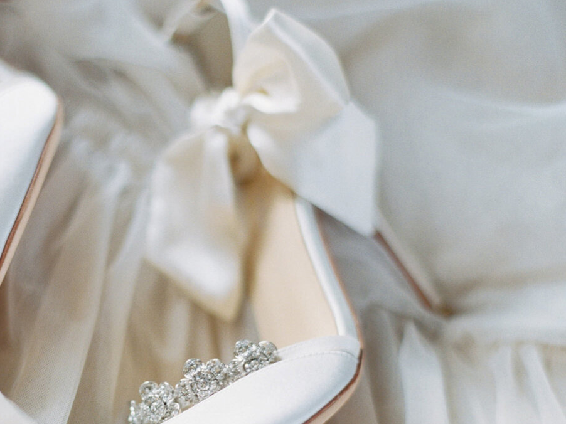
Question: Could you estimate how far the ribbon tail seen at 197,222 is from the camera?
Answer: 42.3 cm

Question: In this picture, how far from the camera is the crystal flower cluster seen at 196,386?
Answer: 38.4 cm

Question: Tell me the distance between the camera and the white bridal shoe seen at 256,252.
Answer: 43.1 cm

